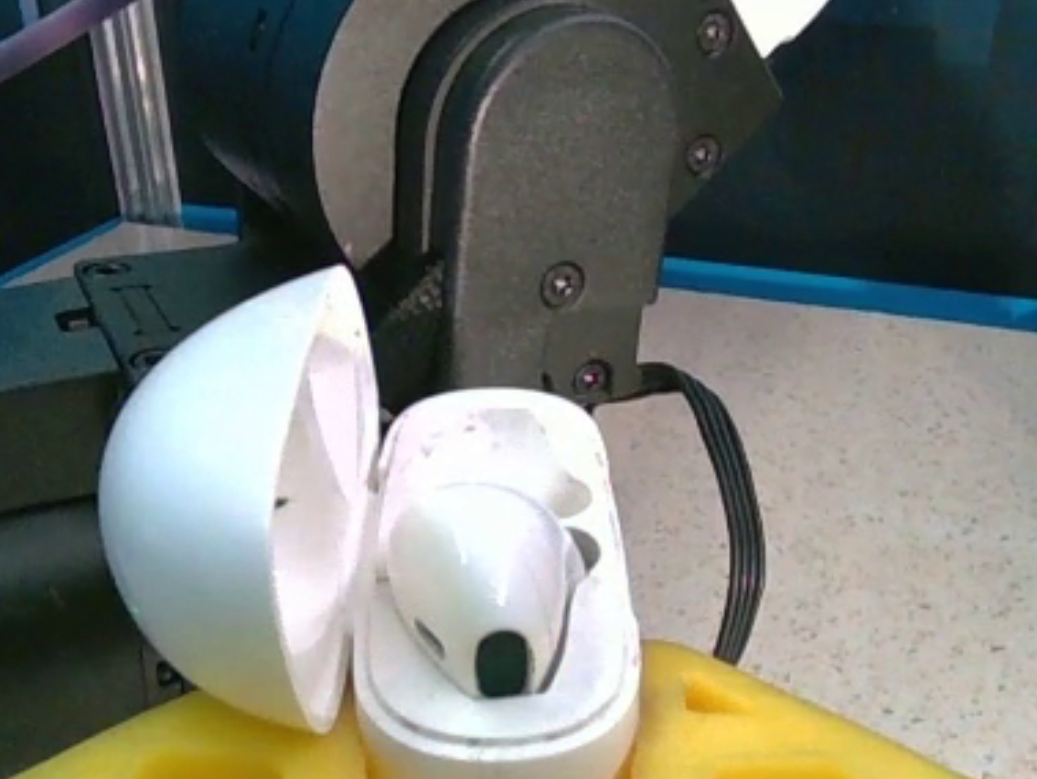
the white charging case at [253, 486] depth (from camera) ... 2.5 inches.
the white charging case at [253, 486] grip opening ... 1.7 inches.
